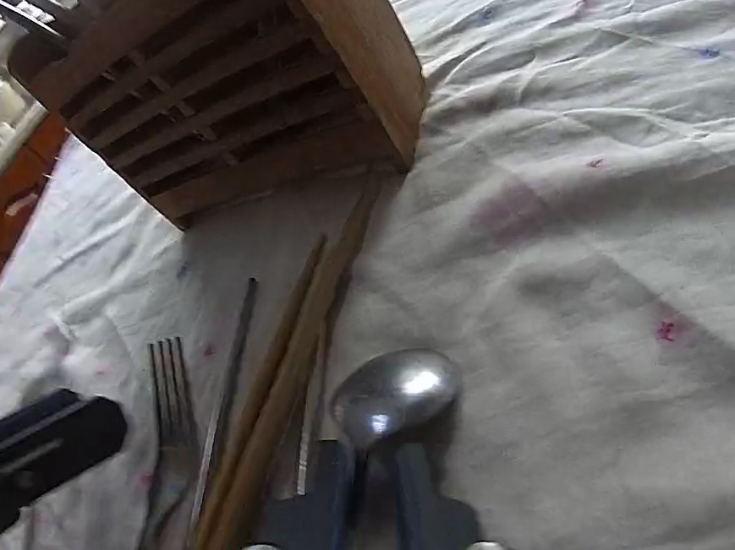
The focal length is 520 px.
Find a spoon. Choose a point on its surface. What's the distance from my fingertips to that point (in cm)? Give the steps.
Where the fingertips would meet: pixel (368, 462), depth ≈ 12.9 cm
Spoon: pixel (394, 392), depth ≈ 12.7 cm
Forward = object depth - fingertip depth = 12.7 - 12.9 = -0.2 cm
Right of the fingertips ≈ 0.6 cm
Down from the fingertips ≈ -1.9 cm
Distance = √(forward² + right² + down²) = √((-0.2)² + 0.6² + (-1.9)²) = 2.0 cm
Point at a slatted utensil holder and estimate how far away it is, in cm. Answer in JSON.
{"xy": [258, 68], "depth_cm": 15.8}
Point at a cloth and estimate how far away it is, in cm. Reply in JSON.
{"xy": [709, 220], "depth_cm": 11.1}
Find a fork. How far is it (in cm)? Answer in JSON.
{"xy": [173, 407], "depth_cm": 17.1}
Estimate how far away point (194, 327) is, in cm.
19.6
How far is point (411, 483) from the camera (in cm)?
10.2
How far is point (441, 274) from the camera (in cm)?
14.8
